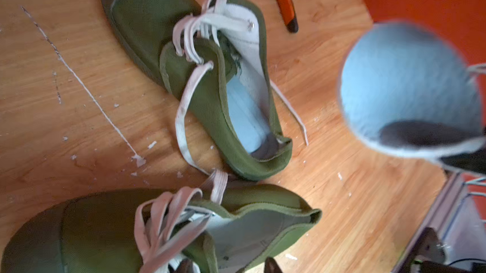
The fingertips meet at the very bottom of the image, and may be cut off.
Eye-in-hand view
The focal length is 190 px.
1. What is the fingertip distance to the shoe at (210, 67)? Use centimeters.
Straight-line range from the fingertips to the shoe at (210, 67): 14.9cm.
